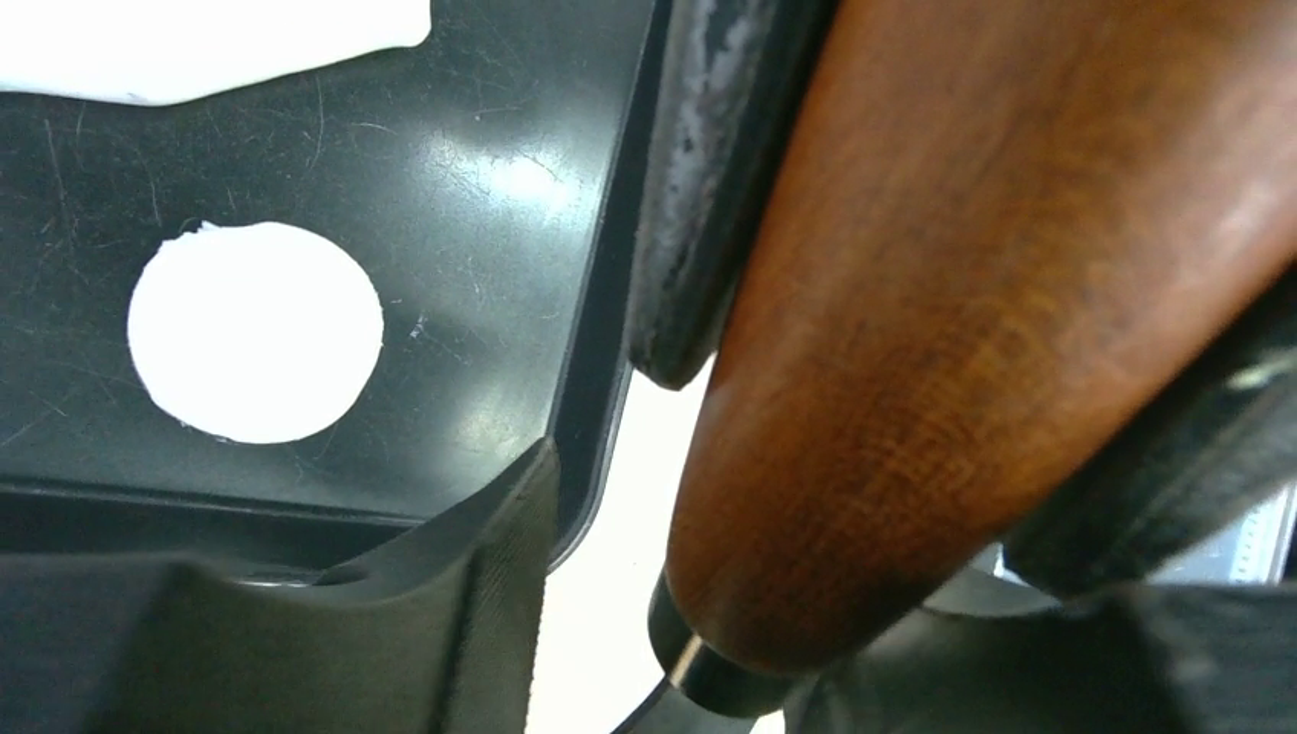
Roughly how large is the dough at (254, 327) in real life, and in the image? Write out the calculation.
Physical size ≈ 6.3 cm
Endpoints: (254, 225), (254, 442)
Size in the image = 442 - 225 = 217 px
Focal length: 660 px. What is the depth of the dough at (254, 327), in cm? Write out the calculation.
Depth = focal length · physical size / size in the image = 660 · 6.3 / 217 = 19.2 cm
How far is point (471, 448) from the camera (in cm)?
22.8
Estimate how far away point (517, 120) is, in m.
0.227
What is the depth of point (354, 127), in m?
0.201
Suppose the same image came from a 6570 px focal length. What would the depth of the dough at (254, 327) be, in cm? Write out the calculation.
Depth = focal length · physical size / size in the image = 6570 · 6.3 / 217 = 190.7 cm
